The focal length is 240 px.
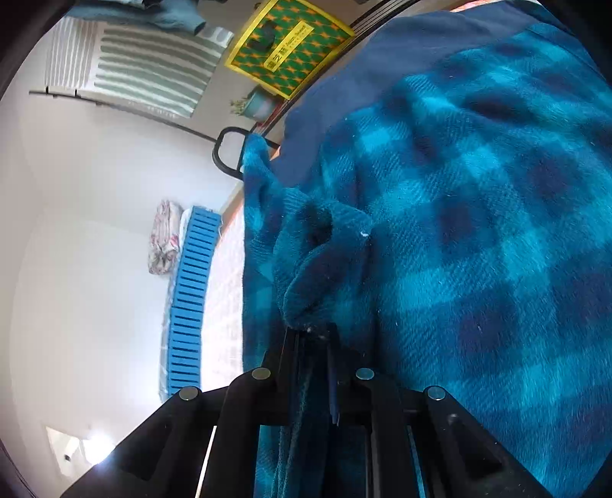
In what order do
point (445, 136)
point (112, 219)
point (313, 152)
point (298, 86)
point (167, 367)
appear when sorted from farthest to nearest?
point (112, 219)
point (167, 367)
point (298, 86)
point (313, 152)
point (445, 136)

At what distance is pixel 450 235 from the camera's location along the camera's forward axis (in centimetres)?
8.8

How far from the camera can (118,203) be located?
1.634m

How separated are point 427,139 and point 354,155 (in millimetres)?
54

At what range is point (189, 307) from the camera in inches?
63.58

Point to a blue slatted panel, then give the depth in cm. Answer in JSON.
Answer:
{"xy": [191, 299], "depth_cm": 163.8}

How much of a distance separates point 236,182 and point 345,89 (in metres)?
1.655

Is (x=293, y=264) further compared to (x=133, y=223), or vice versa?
(x=133, y=223)

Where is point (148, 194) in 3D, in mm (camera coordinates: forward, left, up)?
(1622, 1366, 612)

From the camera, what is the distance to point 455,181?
89 millimetres

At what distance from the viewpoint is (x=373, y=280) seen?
0.114m

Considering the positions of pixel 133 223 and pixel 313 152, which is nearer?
pixel 313 152

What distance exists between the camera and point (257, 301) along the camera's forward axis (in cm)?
17.0

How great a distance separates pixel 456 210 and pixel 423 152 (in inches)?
1.61

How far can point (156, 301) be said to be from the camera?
83.98 inches

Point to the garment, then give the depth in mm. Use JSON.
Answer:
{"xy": [477, 229], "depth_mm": 79}

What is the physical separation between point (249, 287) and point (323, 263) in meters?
0.087

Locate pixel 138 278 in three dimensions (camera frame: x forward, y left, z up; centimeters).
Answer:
(203.8, 181.1, -14.3)

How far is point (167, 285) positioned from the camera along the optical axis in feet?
7.325
